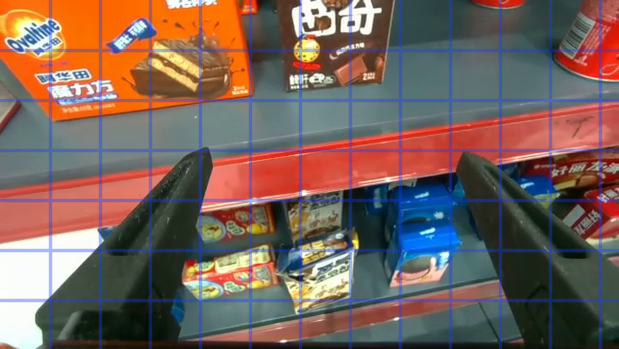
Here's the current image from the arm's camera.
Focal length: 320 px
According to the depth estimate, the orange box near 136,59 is 237 millimeters from the camera.
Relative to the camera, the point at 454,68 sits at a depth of 304 millimeters.
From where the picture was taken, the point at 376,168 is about 252 millimeters away.
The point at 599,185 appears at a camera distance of 668 millimeters.
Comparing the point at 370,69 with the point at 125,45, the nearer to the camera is the point at 125,45.
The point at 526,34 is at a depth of 350 millimeters.
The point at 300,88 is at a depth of 279 millimeters.
